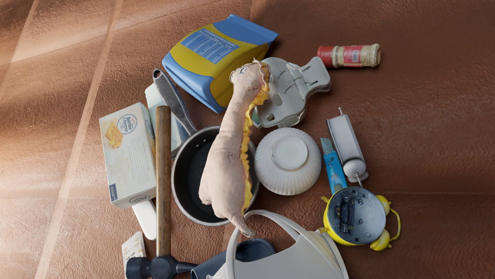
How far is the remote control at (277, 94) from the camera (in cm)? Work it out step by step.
Opposite edges: (279, 58), (279, 127)
Real size parallel to the image plane ≈ 13.6 cm
Size in the image = 127 - 58 = 69 px
Focal length ≈ 350 px
Distance = focal length · real size / size in the image = 350 · 13.6 / 69 = 69.0 cm
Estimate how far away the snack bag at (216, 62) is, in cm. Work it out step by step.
Opposite edges: (245, 19), (188, 93)
Real size parallel to the image plane ≈ 19.9 cm
Size in the image = √((245 - 188)² + (93 - 19)²) = 93 px
Distance = focal length · real size / size in the image = 350 · 19.9 / 93 = 74.9 cm
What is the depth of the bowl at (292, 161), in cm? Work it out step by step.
Opposite edges: (288, 127), (288, 195)
Real size parallel to the image plane ≈ 11.3 cm
Size in the image = 195 - 127 = 68 px
Distance = focal length · real size / size in the image = 350 · 11.3 / 68 = 58.2 cm
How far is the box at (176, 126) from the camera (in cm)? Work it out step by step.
Opposite edges: (144, 91), (180, 147)
Real size parallel to the image plane ≈ 15.0 cm
Size in the image = √((180 - 144)² + (147 - 91)²) = 67 px
Distance = focal length · real size / size in the image = 350 · 15.0 / 67 = 78.4 cm
